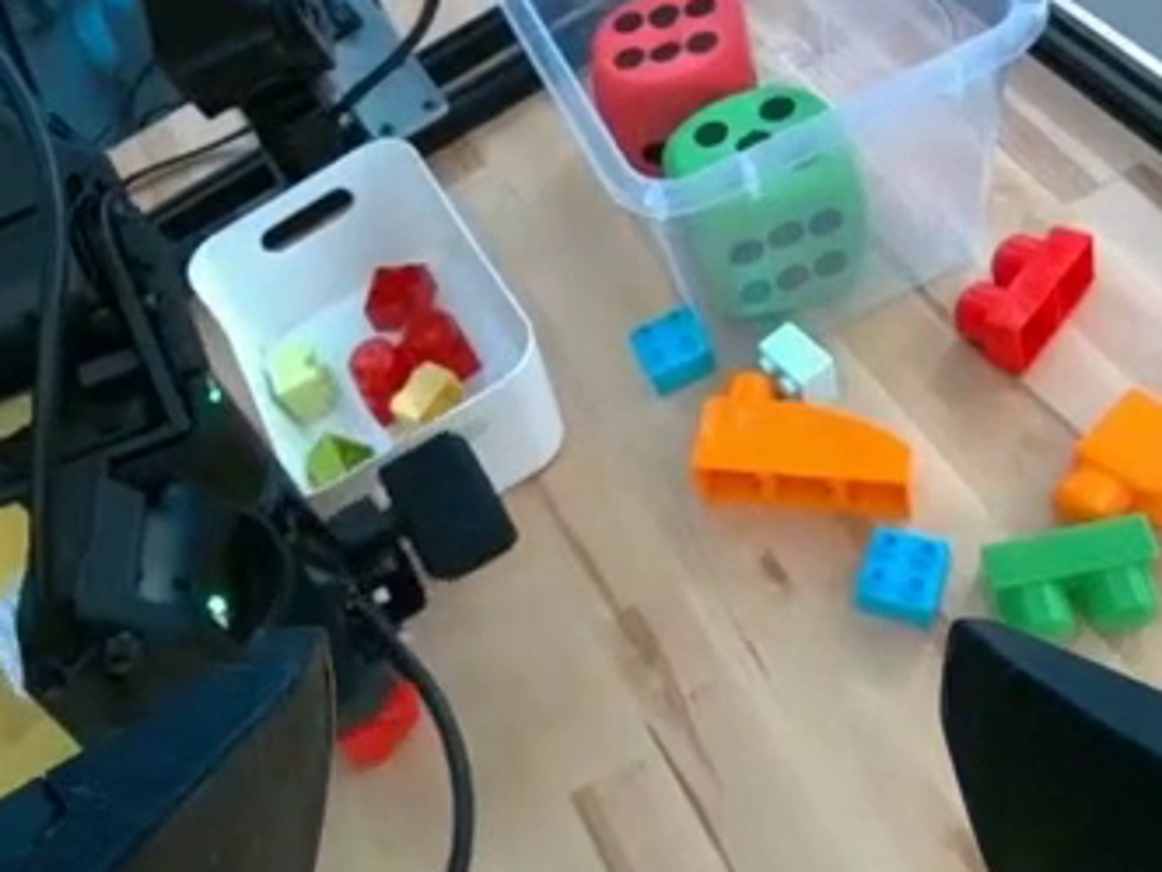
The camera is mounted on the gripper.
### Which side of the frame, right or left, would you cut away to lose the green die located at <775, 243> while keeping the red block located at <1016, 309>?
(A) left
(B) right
A

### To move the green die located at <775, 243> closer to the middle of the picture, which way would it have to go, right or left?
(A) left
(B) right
A

